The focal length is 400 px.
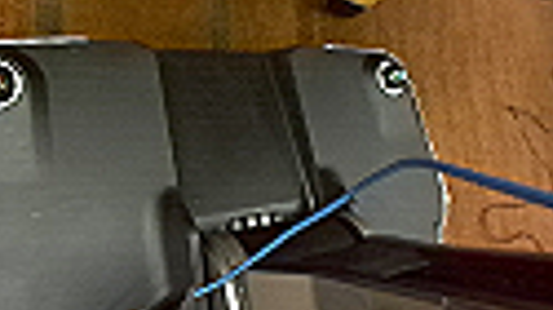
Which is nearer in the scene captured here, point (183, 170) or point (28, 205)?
point (28, 205)

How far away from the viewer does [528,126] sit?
129.9 cm

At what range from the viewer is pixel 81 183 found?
1.309ft

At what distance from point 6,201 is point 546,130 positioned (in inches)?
58.80

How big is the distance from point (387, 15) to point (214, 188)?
802 millimetres

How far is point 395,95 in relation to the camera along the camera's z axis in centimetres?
63.9

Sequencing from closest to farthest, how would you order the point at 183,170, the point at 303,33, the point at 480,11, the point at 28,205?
the point at 28,205
the point at 183,170
the point at 303,33
the point at 480,11

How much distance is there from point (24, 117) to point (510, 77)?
1.351m

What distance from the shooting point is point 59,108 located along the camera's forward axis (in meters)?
0.406

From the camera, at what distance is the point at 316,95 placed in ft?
1.863

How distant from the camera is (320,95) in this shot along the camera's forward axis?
571 millimetres

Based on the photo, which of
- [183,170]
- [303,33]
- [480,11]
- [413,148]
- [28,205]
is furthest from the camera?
[480,11]

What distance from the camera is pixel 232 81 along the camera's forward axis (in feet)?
1.813

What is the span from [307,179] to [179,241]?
0.199 m

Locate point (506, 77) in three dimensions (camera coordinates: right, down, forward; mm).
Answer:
(710, -242, 1279)

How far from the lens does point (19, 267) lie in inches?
14.28

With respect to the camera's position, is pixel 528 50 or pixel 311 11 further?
pixel 528 50

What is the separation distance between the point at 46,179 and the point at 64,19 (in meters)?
0.412

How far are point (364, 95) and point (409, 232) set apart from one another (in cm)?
20.9

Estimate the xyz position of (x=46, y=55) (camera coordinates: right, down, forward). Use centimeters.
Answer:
(-24.7, -10.7, 41.2)

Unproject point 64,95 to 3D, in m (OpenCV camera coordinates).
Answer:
(-0.225, -0.063, 0.410)

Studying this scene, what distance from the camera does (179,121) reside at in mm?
494

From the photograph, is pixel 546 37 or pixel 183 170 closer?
pixel 183 170
